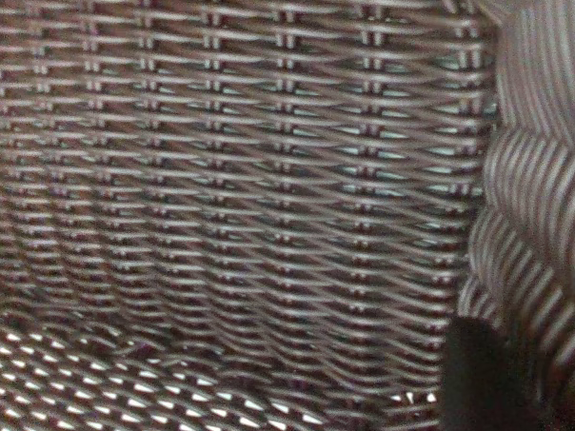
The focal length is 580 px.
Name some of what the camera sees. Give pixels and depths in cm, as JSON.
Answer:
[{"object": "basket", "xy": [236, 202], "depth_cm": 19.9}]

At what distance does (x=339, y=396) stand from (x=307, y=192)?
82 mm

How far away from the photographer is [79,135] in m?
0.221

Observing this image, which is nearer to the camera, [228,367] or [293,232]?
[293,232]

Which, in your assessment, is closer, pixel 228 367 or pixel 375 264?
pixel 375 264

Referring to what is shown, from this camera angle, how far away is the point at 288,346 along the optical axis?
8.59 inches

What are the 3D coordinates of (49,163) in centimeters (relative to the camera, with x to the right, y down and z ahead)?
(-9.5, -2.1, 23.3)

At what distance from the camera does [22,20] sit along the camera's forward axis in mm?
210

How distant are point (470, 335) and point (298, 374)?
0.118 m

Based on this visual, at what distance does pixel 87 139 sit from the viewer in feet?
0.724

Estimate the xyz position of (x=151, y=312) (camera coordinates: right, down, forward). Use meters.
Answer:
(-0.057, 0.041, 0.244)

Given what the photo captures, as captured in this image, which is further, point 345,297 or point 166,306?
point 166,306

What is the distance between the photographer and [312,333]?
21.2 cm

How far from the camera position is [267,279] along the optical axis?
208mm

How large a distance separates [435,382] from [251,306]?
0.231 ft

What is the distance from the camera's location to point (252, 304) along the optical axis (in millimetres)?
217

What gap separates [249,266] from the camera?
20.9cm
